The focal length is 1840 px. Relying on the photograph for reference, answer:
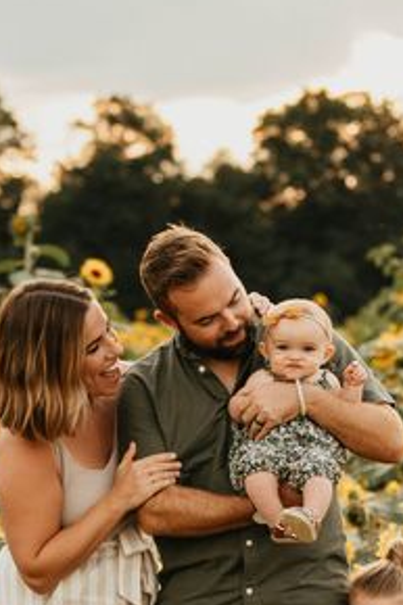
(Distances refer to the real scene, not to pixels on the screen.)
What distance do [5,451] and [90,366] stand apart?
10.5 inches

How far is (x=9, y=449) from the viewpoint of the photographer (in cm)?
407

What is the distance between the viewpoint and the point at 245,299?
4038mm

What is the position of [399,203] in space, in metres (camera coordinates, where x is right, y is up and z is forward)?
(4.96, 2.48, 46.12)

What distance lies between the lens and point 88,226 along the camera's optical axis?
42422 millimetres

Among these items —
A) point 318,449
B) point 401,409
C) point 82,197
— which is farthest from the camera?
point 82,197

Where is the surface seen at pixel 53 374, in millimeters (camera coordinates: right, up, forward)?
(-322, -157, 4012)

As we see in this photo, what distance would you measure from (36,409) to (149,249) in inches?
16.8

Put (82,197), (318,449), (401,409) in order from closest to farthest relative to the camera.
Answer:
(318,449), (401,409), (82,197)

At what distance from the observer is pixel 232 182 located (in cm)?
4356

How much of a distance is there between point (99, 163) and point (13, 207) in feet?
15.6

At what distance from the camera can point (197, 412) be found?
13.4 feet

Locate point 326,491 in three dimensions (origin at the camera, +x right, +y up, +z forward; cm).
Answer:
(26, -39, 383)

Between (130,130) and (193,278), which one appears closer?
(193,278)

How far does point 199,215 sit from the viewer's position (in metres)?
41.9

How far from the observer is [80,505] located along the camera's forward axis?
4.14 meters

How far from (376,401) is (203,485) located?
43cm

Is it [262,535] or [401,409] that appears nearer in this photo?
[262,535]

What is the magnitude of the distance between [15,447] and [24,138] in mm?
46348

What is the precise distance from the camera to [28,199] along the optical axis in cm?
4782

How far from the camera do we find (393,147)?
4734 cm

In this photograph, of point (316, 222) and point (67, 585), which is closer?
point (67, 585)

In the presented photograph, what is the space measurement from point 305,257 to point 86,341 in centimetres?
3798
